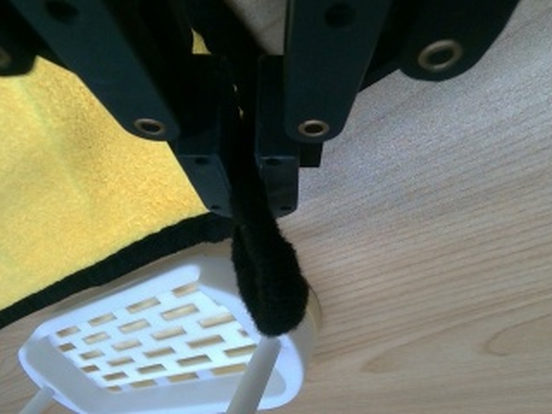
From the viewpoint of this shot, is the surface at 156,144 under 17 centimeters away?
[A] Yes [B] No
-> A
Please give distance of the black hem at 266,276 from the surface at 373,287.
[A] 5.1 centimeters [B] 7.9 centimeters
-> B
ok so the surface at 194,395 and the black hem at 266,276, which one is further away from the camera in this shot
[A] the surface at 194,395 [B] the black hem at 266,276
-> A
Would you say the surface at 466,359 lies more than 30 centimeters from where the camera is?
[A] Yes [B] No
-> B
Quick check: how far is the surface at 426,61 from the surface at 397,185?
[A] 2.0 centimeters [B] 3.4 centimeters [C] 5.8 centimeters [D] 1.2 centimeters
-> C
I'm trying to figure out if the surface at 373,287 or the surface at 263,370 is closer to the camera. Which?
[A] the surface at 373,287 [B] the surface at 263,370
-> B
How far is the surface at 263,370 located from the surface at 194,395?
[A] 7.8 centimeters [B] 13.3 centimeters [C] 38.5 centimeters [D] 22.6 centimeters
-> A
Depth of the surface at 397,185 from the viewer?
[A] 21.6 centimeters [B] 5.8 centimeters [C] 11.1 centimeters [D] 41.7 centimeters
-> C
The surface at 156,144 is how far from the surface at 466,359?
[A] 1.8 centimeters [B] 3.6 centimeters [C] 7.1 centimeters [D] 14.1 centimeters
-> D
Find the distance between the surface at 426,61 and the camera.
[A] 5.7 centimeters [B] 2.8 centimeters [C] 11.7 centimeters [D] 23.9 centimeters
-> A
